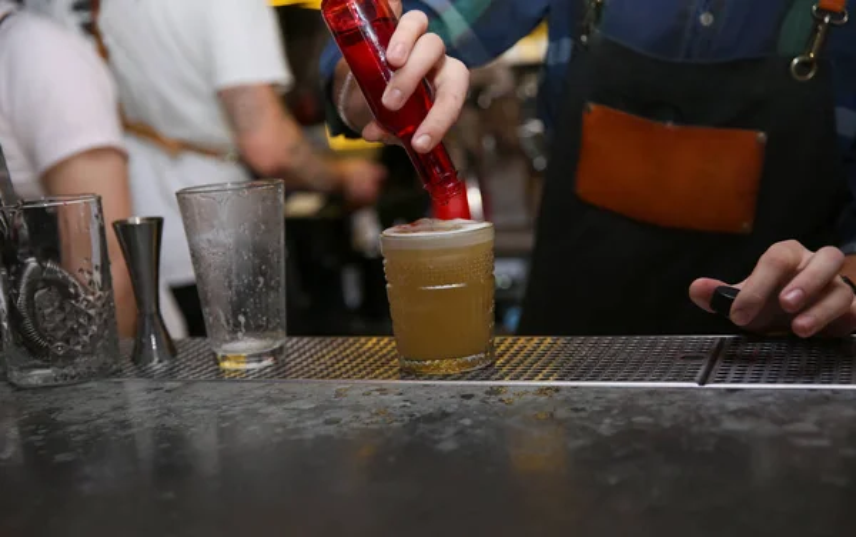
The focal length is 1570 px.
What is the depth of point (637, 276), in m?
1.553
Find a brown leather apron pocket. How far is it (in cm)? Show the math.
Pixel: (669, 172)
Edge pixels: (579, 153), (758, 189)
Apparent size = √((758 - 579)² + (189 - 153)²) = 183 px
Real size ≈ 17.3 cm
Depth = focal length · real size / apparent size = 1570 · 17.3 / 183 = 148.4 cm
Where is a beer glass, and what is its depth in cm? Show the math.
Pixel: (238, 267)
Edge pixels: (230, 183), (250, 367)
Apparent size = √((250 - 230)² + (367 - 183)²) = 185 px
Real size ≈ 14.3 cm
Depth = focal length · real size / apparent size = 1570 · 14.3 / 185 = 121.4 cm
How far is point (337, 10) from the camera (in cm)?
112.3
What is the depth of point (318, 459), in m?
0.965
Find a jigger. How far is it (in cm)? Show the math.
Pixel: (146, 287)
Edge pixels: (137, 217), (156, 363)
Apparent size = √((156 - 137)² + (363 - 217)²) = 147 px
Real size ≈ 11.6 cm
Depth = focal length · real size / apparent size = 1570 · 11.6 / 147 = 123.9 cm
